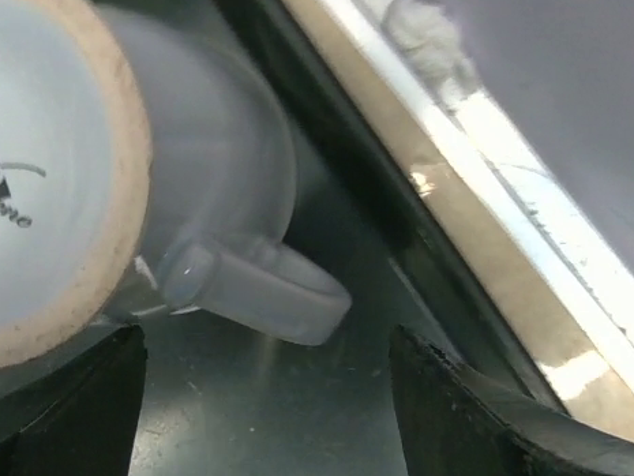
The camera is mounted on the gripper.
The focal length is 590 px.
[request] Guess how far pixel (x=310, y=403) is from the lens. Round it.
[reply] Maybe 18 centimetres.
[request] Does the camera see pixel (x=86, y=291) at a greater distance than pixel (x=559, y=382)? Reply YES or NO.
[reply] NO.
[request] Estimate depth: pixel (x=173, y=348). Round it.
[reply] 19 centimetres from the camera.
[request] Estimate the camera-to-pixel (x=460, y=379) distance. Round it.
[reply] Somewhere near 11 centimetres.
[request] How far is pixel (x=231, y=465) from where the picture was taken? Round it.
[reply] Pixel (x=231, y=465) sits about 19 centimetres away.
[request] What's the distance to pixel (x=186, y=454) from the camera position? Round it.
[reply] It's about 19 centimetres away.
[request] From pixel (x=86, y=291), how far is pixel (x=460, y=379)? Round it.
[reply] About 7 centimetres.
